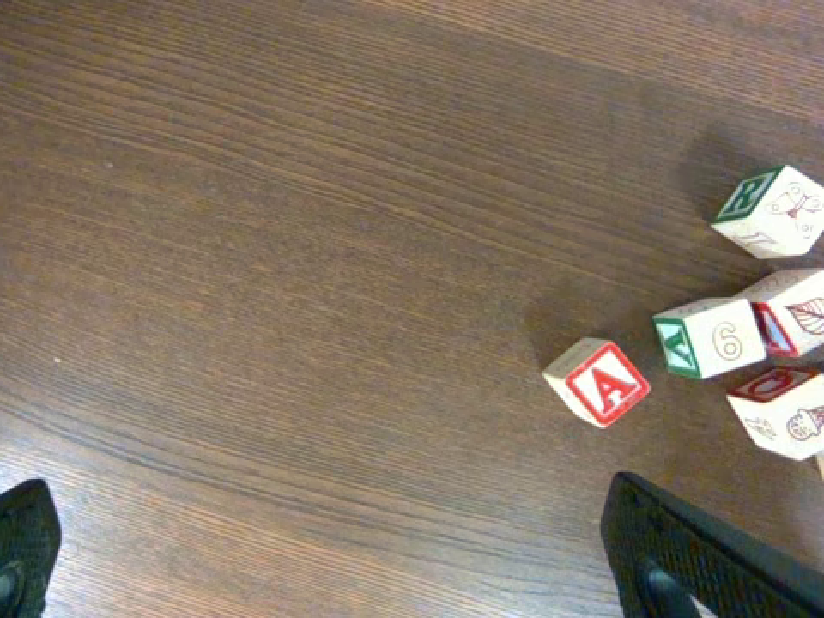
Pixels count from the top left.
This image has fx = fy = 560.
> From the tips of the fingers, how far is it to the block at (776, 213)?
~266 mm
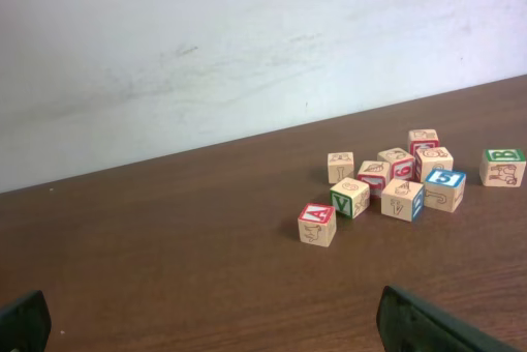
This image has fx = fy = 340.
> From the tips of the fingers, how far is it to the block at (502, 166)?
~389 mm
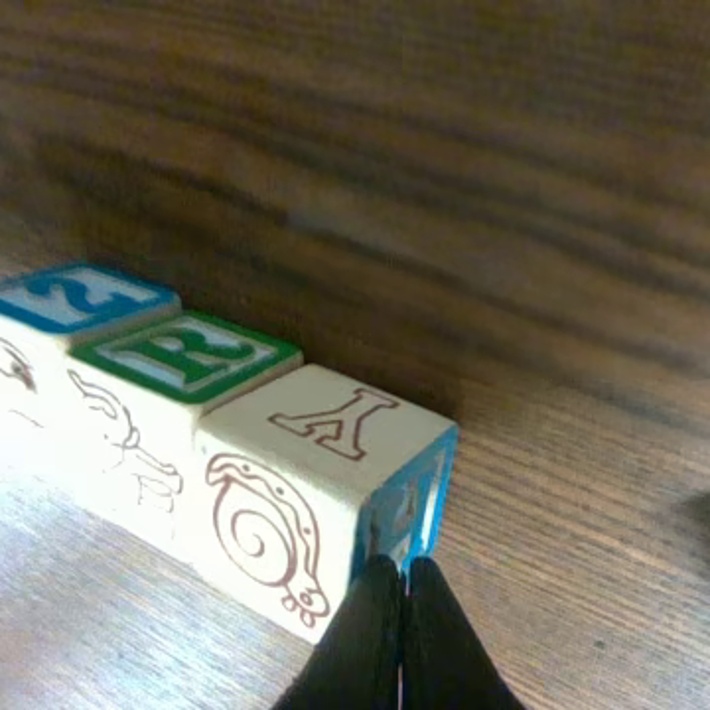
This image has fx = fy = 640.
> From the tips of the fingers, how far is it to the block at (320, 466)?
~22 mm
